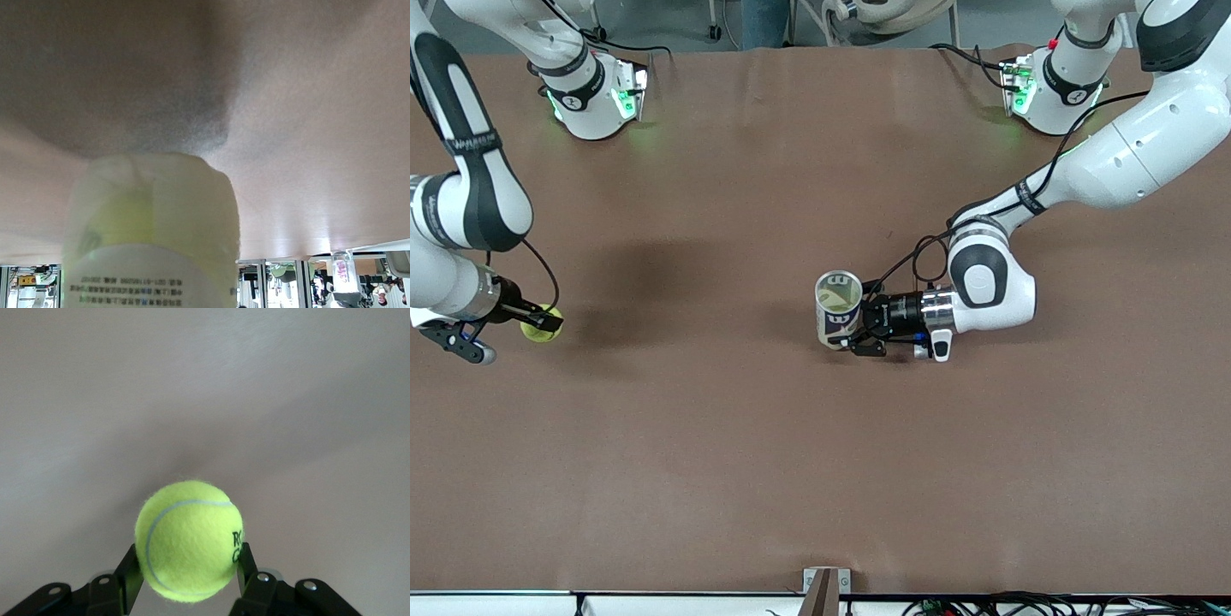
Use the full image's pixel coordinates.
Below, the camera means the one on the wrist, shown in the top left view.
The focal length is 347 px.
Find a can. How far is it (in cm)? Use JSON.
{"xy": [150, 278], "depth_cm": 10.9}
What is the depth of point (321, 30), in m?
0.08
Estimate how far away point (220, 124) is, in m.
0.13
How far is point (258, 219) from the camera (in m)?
0.36
